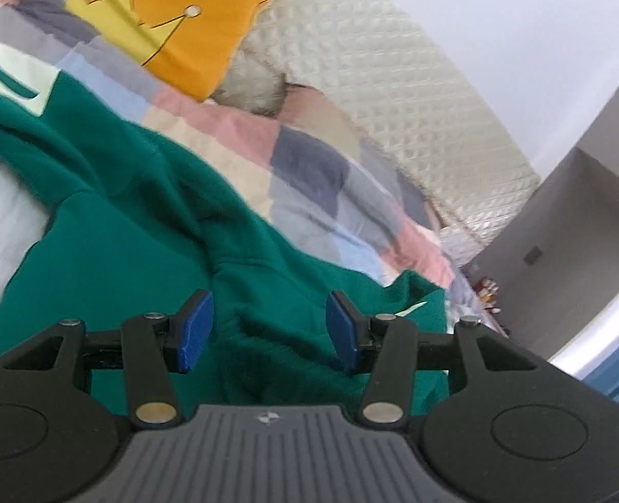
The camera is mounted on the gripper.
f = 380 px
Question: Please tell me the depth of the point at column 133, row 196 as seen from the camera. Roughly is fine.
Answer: about 13 inches

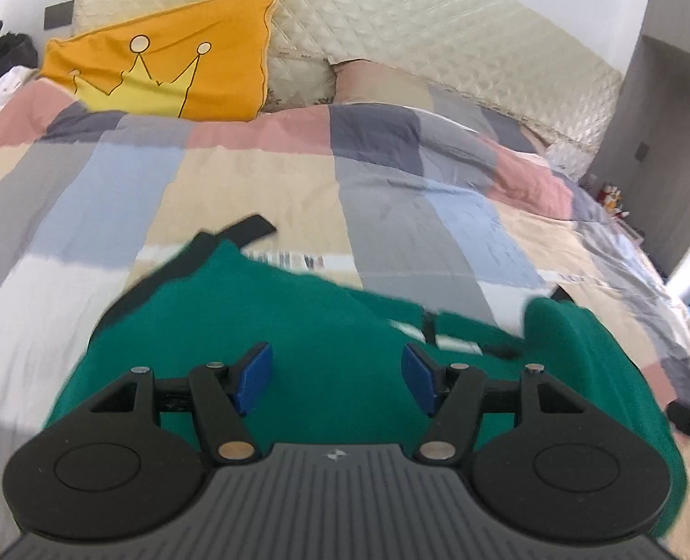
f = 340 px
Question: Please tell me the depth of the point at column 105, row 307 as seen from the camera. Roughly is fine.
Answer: about 10 inches

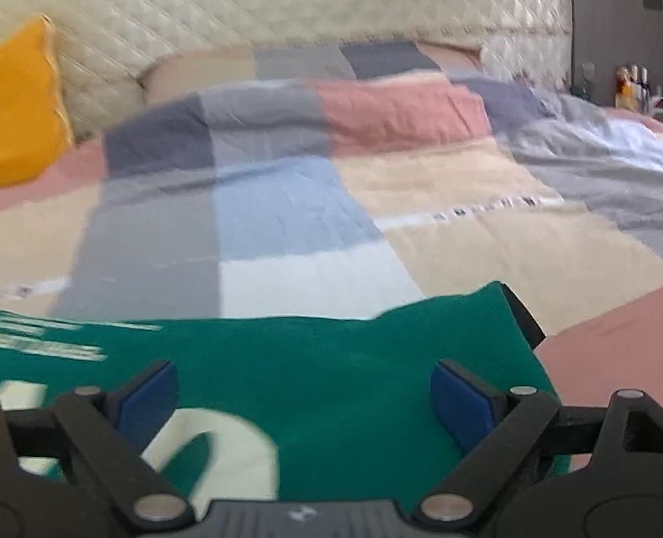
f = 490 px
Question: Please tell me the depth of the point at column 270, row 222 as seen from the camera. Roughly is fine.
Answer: about 20 inches

